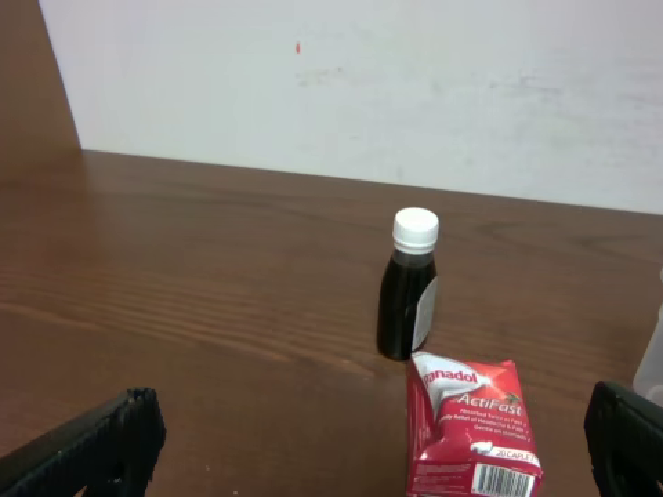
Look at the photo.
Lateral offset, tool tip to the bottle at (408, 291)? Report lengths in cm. 3.1 to the right
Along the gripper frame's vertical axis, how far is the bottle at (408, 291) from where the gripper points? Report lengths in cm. 9.1 down
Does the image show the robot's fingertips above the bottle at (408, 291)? no
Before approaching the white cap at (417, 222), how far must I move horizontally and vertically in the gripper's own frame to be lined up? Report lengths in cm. 3.6 to the right, 4.2 down
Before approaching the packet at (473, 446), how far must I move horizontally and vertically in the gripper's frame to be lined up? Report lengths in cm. 5.9 to the right, 12.7 down
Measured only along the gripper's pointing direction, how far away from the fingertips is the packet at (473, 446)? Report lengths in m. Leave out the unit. 0.097
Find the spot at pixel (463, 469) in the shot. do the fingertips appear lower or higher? higher
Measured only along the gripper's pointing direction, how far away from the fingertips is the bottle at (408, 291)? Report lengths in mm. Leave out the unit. 196
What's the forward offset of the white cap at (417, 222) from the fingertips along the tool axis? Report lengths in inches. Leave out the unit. 7.9
